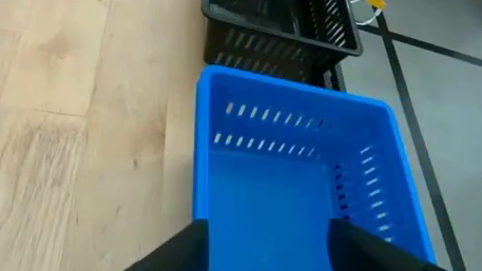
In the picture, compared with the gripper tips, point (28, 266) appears lower.
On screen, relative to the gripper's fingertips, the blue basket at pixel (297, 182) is higher.
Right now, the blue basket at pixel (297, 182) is 0.121 meters from the gripper tips.
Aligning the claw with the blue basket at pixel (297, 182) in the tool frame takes 0.030 meters to the right and 0.028 meters down.
